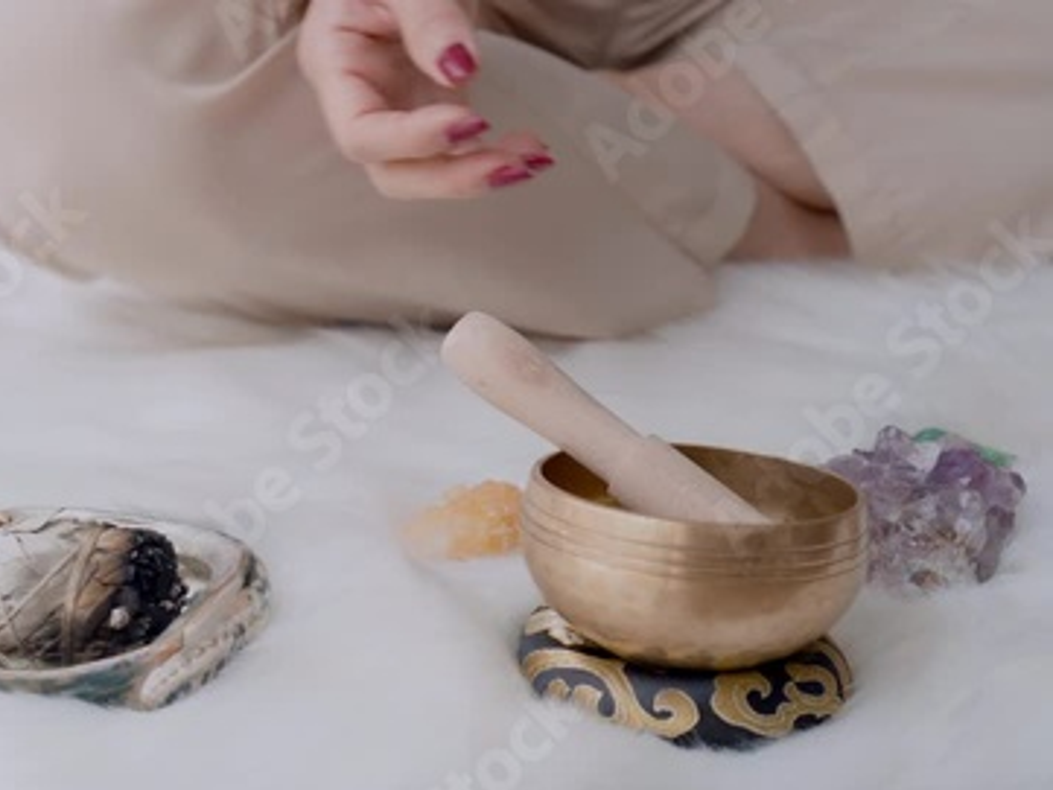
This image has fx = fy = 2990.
**Question:** From this vantage point, how far off is the purple crystal in inches? Digits only.
**Answer:** 39.0

**Question:** how far is it the patterned cushion under bowl seen at column 686, row 689 to the white sage bundle seen at column 7, row 578
(in inches) Digits only.
**Answer:** 8.8

**Question:** Which of the surface at column 850, row 231 and the tibetan singing bowl seen at column 698, row 564 is at the front, depth-wise?
**Answer:** tibetan singing bowl seen at column 698, row 564

**Question:** Check if the surface at column 756, row 348 is closer to camera than the patterned cushion under bowl seen at column 686, row 689.
**Answer:** no

**Question:** Give the depth of the surface at column 724, row 260 relative to the camera. (in inches) Digits only.
**Answer:** 51.9

**Question:** Is the separation between the white sage bundle and the camera under 20 in?
**Answer:** no

**Question:** How far would I have to move to get from the purple crystal seen at column 931, row 508 to the tibetan singing bowl seen at column 698, row 564 in a straight line in inches? Digits only.
**Answer:** 6.0

